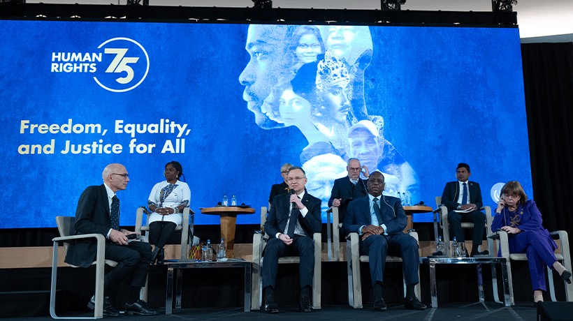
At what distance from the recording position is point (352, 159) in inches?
213

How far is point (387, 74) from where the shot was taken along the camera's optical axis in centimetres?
608

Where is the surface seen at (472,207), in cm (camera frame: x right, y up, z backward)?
(177, -45, -527)

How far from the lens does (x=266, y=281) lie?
383 cm

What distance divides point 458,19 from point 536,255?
344 cm

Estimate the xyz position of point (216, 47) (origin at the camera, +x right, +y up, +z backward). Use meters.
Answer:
(-0.77, 1.23, -6.05)

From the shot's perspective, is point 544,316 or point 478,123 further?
point 478,123

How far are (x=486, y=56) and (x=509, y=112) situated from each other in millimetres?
673

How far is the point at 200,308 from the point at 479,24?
4402 mm

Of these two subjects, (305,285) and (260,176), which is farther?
(260,176)

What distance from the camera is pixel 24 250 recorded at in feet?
17.1

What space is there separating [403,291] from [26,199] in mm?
3780

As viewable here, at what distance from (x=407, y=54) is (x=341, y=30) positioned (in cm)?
79

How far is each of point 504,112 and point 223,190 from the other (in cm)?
314

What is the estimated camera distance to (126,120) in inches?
229

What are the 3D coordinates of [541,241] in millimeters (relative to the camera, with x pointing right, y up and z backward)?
(1909, -603, -4145)

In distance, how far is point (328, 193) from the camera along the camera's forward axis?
5812mm

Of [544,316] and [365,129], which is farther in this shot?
[365,129]

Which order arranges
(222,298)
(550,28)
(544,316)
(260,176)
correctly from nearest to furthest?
(544,316)
(222,298)
(260,176)
(550,28)

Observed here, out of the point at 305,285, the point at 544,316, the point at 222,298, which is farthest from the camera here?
the point at 222,298

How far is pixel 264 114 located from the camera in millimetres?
5949

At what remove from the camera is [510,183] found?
4.47 m

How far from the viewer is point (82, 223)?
12.1ft
